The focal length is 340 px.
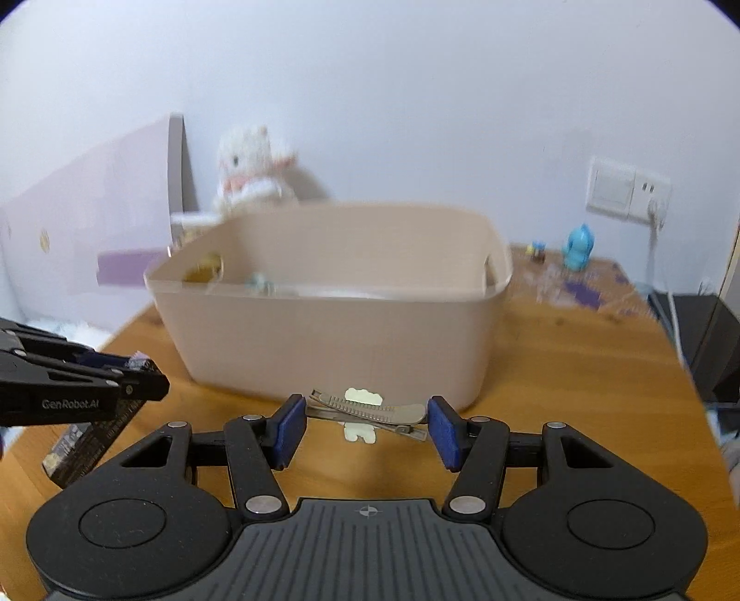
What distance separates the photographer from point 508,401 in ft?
0.898

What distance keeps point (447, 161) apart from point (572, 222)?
0.246 metres

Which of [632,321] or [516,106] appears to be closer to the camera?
[632,321]

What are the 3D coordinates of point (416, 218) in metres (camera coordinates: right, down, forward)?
(0.052, -0.116, 0.366)

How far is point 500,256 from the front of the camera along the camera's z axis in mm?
253

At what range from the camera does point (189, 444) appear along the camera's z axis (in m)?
0.079

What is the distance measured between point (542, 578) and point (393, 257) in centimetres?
37.6

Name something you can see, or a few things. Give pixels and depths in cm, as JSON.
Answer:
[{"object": "hair clip", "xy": [370, 409], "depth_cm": 13.4}]

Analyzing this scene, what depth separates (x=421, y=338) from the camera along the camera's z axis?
0.211 metres

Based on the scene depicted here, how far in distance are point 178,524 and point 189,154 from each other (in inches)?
31.42

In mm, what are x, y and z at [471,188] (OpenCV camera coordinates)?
(173, -231, 540)

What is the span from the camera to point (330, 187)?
1.980 ft

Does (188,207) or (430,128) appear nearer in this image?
(430,128)

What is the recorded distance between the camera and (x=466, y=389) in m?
0.245

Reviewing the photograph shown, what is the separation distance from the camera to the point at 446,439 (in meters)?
0.103

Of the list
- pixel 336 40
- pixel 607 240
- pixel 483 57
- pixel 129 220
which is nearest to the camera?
pixel 483 57

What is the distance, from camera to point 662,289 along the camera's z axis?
509 millimetres

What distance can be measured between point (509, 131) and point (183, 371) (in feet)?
1.893
